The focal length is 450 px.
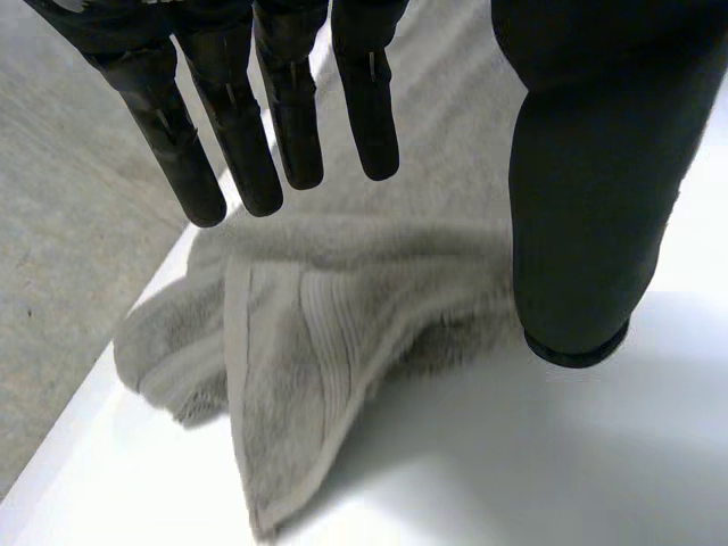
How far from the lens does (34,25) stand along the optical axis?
0.58 metres

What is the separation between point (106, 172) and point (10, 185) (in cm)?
11.2

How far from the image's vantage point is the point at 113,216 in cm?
63.5

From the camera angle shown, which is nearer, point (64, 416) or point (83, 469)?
point (83, 469)

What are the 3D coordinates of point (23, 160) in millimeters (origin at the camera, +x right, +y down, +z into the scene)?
(-439, -149, 569)

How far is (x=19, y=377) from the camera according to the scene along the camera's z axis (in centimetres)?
56.1

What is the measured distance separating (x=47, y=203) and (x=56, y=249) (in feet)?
0.20

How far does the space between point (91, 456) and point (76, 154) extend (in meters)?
0.41

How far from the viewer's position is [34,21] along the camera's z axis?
0.58m

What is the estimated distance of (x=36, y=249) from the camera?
0.57 meters

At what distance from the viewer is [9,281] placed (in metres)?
0.56

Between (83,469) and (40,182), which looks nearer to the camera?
(83,469)

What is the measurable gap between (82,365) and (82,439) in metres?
0.16

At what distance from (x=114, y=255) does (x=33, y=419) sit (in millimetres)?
234

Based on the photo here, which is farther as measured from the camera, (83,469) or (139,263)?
(139,263)

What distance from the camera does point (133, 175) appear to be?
652 millimetres

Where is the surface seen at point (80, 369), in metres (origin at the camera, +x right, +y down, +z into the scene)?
(-0.388, 0.126, 0.603)

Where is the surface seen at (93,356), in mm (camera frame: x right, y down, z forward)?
(-375, 111, 613)

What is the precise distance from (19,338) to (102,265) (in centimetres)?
13.3

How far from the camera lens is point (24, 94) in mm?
571

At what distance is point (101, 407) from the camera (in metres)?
0.49
